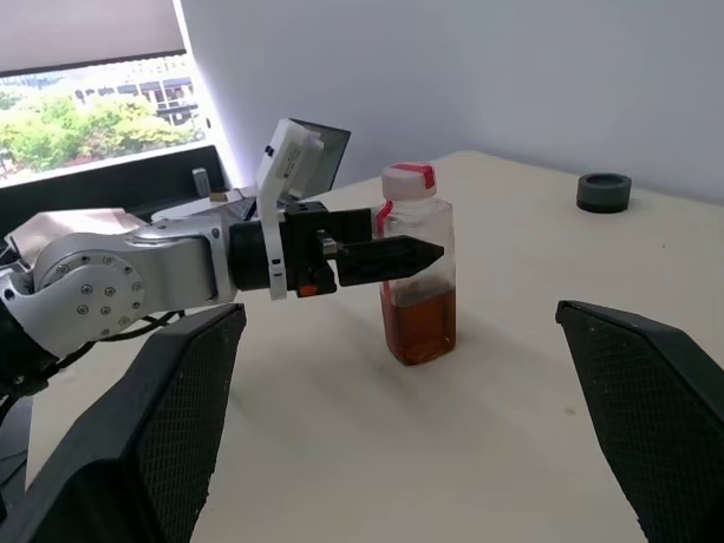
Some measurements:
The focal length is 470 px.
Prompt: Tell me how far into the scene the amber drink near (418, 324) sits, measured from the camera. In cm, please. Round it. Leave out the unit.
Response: 36

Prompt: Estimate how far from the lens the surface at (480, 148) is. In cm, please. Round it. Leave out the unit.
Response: 84

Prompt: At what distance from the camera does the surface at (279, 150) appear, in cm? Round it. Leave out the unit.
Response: 29

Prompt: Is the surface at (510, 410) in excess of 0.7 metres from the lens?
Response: Nope.

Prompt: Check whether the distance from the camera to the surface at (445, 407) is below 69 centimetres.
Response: Yep.

